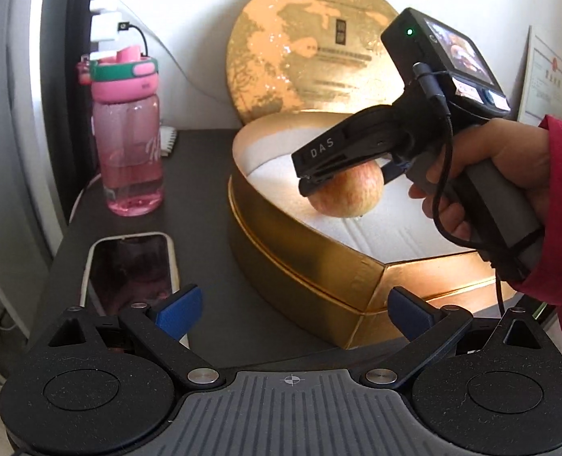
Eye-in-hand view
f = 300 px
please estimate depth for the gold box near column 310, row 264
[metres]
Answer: I'd say 0.192 metres.
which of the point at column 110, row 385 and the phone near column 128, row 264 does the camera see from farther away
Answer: The farther one is the phone near column 128, row 264.
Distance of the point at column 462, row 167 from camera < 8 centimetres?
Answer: No
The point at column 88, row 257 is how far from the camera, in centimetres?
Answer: It's about 23.2 centimetres away.
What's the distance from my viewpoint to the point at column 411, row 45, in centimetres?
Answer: The camera is 14.5 centimetres from the point at column 411, row 45.
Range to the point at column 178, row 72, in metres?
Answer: Maybe 0.468 metres.
